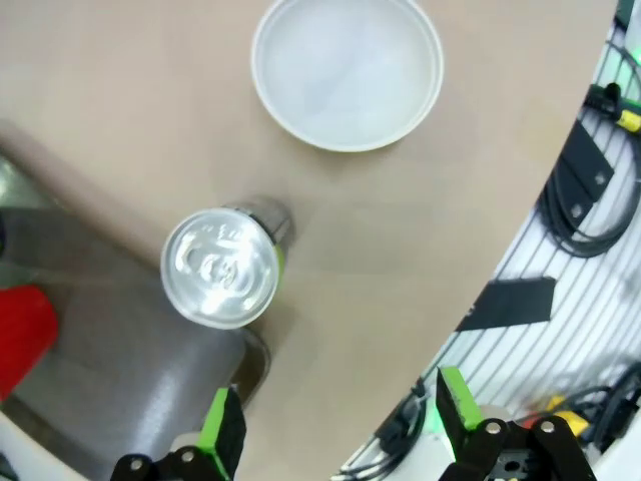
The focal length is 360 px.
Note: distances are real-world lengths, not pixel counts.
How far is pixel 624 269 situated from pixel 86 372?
0.693 meters

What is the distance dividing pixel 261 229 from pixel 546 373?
0.537 meters

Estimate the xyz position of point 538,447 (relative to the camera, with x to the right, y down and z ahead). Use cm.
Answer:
(6.2, 5.5, 7.6)

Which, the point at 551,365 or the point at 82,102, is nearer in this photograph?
the point at 82,102

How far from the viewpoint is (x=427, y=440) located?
0.443 metres

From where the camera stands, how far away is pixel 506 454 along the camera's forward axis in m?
0.080

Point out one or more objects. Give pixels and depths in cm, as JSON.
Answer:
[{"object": "can", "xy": [221, 268], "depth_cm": 12.1}, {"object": "white bowl", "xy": [347, 70], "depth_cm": 21.0}, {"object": "red cup", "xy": [20, 336], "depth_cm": 21.0}]

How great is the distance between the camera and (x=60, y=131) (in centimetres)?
21.6

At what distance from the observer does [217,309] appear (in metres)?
0.125

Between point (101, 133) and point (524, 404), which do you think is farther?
point (524, 404)

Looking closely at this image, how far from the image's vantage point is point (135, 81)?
21.3cm

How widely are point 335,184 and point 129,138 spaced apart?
0.146 metres

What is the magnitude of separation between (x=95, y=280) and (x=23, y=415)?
0.197 metres

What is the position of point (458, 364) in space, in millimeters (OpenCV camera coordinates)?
(193, 154, 441)

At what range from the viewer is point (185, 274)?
0.122 meters

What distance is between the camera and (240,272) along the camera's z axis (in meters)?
0.122

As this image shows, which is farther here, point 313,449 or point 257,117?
point 313,449

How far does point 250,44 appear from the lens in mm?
212
